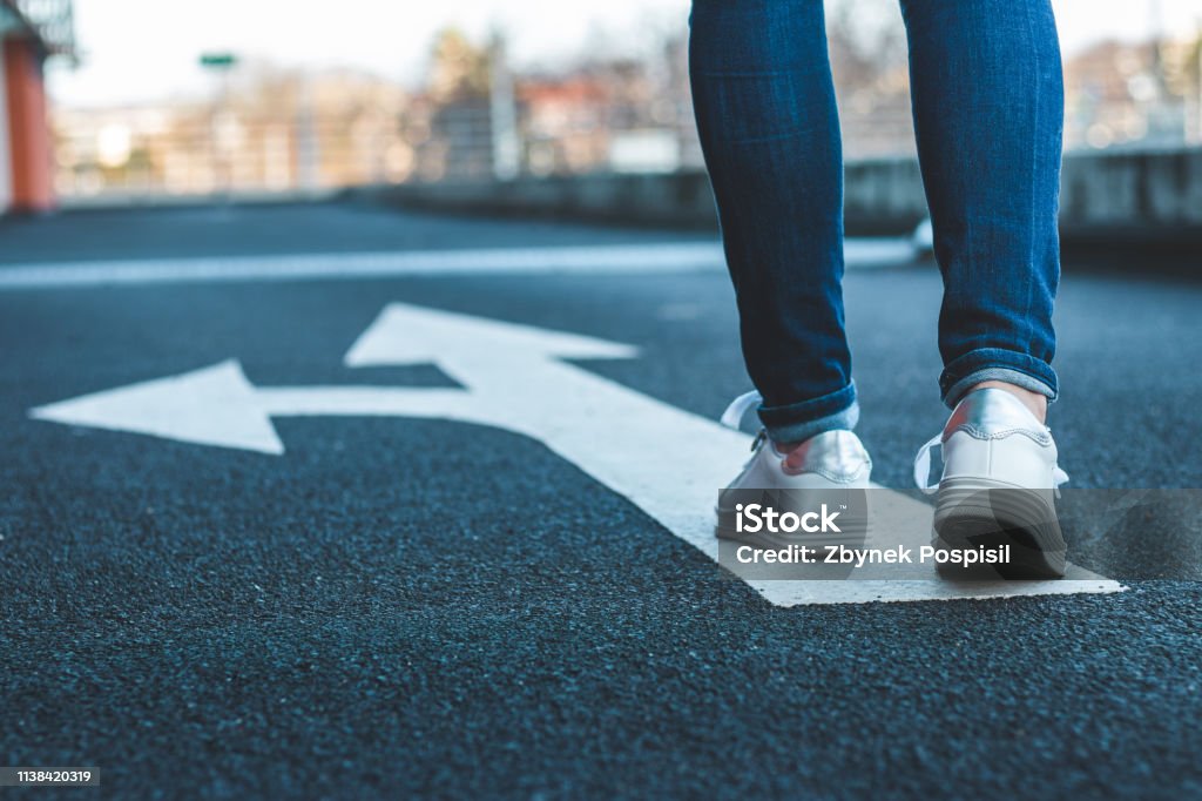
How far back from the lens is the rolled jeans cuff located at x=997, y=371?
153.7 cm.
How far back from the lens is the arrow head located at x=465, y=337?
308.2 cm.
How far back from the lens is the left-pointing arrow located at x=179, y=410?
238.9 cm.
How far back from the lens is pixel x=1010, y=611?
146.6 cm.
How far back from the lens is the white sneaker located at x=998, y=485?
150.3 cm.
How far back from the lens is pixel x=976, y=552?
152.3 cm.
